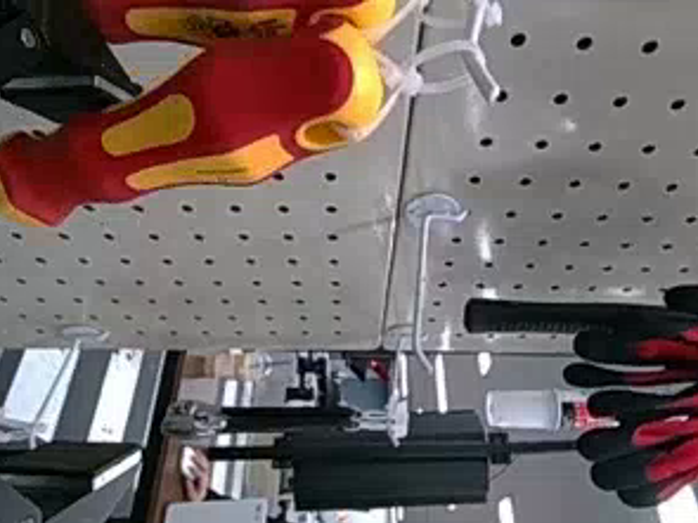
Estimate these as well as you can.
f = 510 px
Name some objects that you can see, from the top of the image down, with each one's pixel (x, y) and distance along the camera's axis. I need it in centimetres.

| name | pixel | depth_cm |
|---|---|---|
| metal pegboard hook | [422, 211] | 31.2 |
| metal pegboard hook | [76, 334] | 45.0 |

